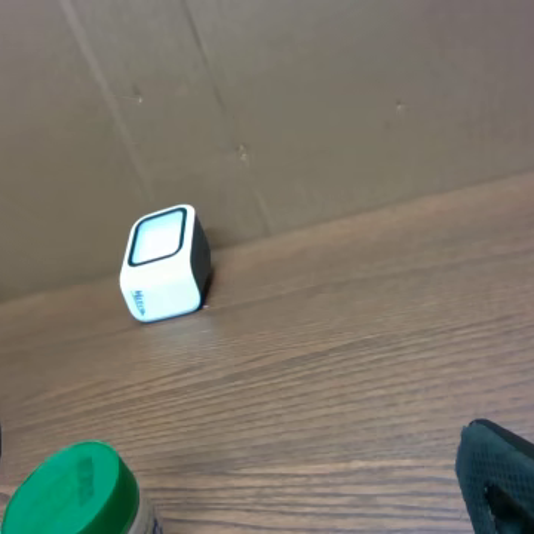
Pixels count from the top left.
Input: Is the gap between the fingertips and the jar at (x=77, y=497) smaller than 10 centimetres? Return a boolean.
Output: false
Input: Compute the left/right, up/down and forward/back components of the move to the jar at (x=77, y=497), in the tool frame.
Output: left: 7.6 centimetres, down: 13.3 centimetres and forward: 9.6 centimetres
